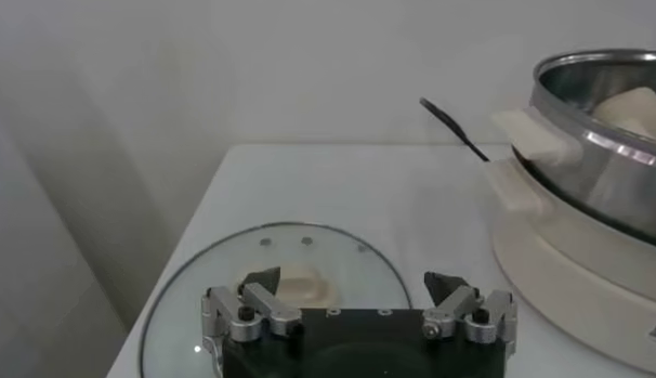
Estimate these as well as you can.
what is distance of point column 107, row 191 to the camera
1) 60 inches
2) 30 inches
2
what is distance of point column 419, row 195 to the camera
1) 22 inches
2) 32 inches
1
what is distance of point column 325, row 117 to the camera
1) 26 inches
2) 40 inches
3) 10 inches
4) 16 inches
1
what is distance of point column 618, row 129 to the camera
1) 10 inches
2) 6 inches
1
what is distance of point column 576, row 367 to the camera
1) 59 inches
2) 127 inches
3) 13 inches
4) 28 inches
3
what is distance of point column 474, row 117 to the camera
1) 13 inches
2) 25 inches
2
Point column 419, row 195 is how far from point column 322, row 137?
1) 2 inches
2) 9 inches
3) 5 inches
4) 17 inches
2
